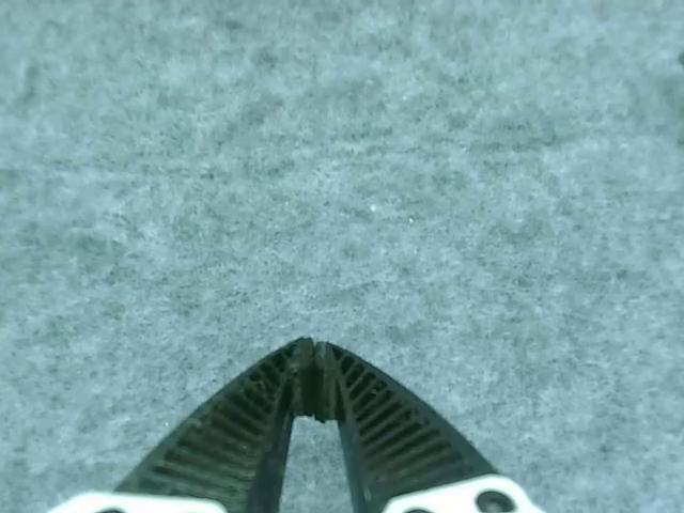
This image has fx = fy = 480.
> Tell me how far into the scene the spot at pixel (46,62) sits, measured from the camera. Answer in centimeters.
Roughly 16 cm
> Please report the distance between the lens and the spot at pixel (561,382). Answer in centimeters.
Roughly 14 cm
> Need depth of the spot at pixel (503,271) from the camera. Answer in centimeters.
Roughly 15 cm
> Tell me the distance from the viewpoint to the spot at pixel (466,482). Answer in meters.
Roughly 0.08 m
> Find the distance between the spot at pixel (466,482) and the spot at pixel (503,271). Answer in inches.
Roughly 3 in
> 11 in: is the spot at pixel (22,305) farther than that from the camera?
No
